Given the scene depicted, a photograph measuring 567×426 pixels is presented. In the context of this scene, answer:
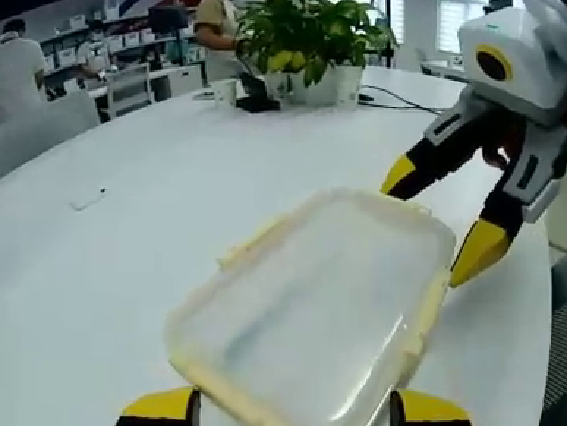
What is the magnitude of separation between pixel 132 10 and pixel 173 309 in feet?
20.574

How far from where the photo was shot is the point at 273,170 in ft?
1.434

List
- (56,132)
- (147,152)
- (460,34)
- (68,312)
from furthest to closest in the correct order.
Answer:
1. (56,132)
2. (147,152)
3. (68,312)
4. (460,34)

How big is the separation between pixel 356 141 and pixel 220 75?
1314 mm

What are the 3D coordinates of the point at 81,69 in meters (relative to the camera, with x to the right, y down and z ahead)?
(-3.190, -2.376, 3.768)

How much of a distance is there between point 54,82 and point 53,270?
5.564m

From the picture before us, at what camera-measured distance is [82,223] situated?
359 mm

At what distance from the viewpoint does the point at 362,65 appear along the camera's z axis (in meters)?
0.734

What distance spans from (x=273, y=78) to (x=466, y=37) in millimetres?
720

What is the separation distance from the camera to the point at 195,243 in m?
0.303

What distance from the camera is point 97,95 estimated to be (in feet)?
8.209

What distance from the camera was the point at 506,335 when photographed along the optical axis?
182 millimetres

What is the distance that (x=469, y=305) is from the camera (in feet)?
0.703

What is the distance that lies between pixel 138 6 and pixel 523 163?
642.1 cm

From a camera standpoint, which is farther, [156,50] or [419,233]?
[156,50]

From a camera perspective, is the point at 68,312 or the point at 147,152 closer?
the point at 68,312

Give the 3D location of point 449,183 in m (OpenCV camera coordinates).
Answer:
(0.231, -0.046, 0.392)

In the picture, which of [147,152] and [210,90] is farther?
[210,90]

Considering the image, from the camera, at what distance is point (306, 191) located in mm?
382

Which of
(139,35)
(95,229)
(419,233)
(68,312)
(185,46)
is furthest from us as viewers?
(139,35)

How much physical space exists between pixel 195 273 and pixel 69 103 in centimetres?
98.5

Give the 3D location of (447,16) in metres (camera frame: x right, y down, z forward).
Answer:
(2.553, -3.271, 3.743)

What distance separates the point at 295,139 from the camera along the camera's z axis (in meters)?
0.548
